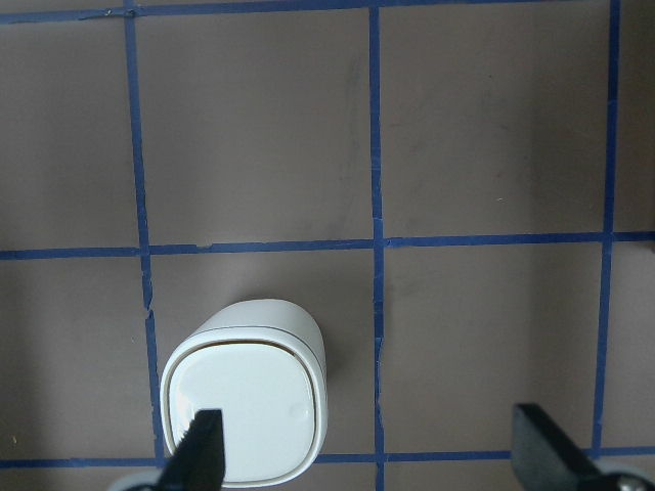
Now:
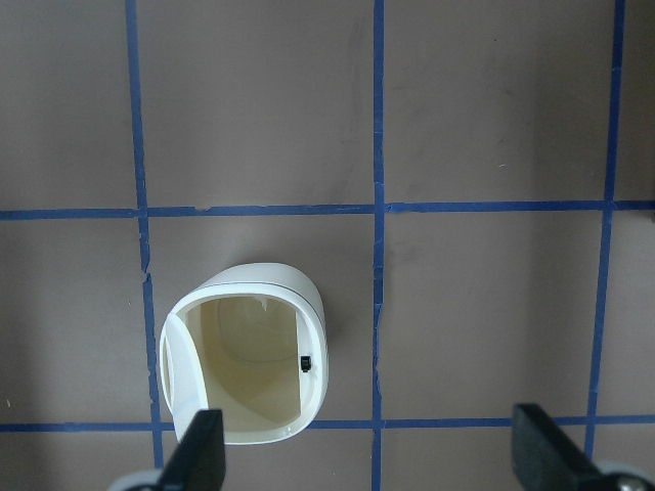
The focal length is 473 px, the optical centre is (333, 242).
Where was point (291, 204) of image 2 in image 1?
[290, 240]
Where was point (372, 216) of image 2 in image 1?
[371, 251]
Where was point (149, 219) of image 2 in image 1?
[151, 257]
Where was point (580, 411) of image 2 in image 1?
[585, 443]
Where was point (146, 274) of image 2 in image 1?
[149, 311]
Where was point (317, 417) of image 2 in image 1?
[321, 452]
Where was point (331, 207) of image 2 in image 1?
[330, 242]
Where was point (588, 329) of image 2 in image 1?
[591, 361]
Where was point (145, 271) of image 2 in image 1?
[148, 308]
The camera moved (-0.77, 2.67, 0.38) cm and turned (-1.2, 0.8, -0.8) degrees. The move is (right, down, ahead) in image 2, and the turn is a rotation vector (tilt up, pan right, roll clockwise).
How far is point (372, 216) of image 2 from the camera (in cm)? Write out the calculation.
Match in image 1: (371, 251)
Lens distortion: small
Corrected for the turn = (371, 251) rotated by (1.2, -0.8, 0.8) degrees = (364, 242)
Parallax in y = 242 - 216 = 26 px
Pixels from centre = 242 - 242 = 0 px
Depth = (focal length * move down - pixels from centre * move ahead) / parallax = (473 * 2.67 - 0 * 0.38) / 26 = (1262.91 - 0) / 26 = 1262.91 / 26 = 48.6 cm
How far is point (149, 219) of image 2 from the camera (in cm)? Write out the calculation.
Match in image 1: (151, 257)
Lens distortion: small
Corrected for the turn = (151, 257) rotated by (1.2, -0.8, 0.8) degrees = (143, 245)
Parallax in y = 245 - 219 = 26 px
Pixels from centre = 245 - 242 = 3 px
Depth = (focal length * move down - pixels from centre * move ahead) / parallax = (473 * 2.67 - 3 * 0.38) / 26 = (1262.91 - 1.14) / 26 = 1261.77 / 26 = 48.5 cm
